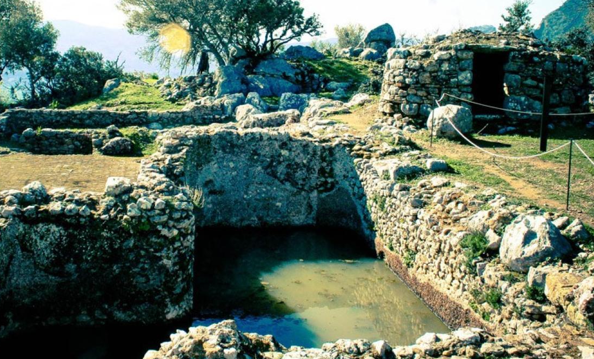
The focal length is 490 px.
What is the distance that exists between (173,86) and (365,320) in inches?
838

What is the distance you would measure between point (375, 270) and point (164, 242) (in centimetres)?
461

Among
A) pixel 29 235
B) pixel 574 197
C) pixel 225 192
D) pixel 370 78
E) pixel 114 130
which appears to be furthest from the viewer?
pixel 370 78

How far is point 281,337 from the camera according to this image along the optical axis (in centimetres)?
758

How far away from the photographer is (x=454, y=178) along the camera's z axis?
9895 mm

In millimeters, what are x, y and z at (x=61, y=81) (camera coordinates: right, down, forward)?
(-13904, -5783, 27589)

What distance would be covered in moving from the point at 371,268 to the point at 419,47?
27.8ft

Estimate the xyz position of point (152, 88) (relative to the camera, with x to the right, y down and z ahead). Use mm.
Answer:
(-8224, -5194, 27092)

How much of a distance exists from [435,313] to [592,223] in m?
2.70

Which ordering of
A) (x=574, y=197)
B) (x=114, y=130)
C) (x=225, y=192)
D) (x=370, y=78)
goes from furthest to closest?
(x=370, y=78) > (x=114, y=130) > (x=225, y=192) > (x=574, y=197)

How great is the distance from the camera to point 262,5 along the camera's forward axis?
97.2 feet

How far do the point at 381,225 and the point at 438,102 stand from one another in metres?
5.51

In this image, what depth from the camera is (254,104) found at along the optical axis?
65.3ft

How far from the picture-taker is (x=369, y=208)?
11.1 metres

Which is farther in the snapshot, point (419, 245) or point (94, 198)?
point (419, 245)

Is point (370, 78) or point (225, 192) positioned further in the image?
point (370, 78)

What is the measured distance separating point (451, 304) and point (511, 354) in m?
2.66

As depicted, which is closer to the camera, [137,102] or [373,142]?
[373,142]

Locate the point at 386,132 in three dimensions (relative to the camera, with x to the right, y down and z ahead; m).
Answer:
(2.35, -1.27, 13.18)

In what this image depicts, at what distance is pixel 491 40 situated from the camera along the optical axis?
15.6 metres

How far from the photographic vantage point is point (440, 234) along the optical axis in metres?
8.35

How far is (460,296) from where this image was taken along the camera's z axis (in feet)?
25.5

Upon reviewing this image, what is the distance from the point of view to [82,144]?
581 inches
